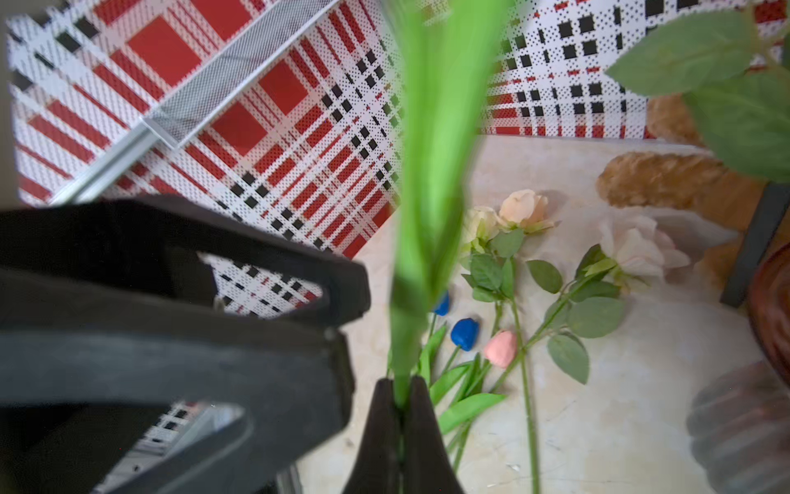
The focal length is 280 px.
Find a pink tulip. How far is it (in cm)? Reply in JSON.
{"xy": [501, 348], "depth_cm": 34.0}
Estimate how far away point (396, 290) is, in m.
0.08
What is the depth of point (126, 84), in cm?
43.5
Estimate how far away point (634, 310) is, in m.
0.31
